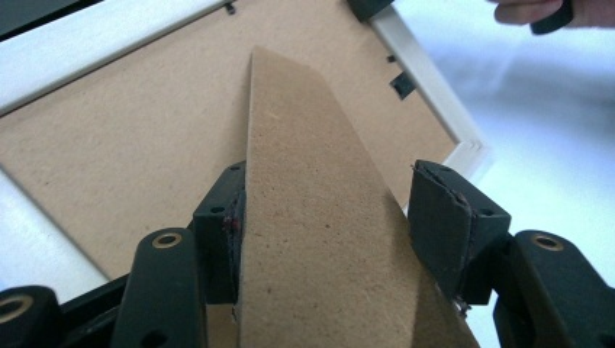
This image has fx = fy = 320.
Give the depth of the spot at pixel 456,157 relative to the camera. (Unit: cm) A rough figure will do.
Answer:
24cm
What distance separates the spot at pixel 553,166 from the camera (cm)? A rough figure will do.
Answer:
24cm
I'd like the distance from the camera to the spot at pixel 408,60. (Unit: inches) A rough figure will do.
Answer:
9in
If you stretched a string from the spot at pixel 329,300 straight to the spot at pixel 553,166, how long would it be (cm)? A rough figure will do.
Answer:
25cm
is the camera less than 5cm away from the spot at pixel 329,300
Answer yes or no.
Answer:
no
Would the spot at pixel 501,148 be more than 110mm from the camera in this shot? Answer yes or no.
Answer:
yes
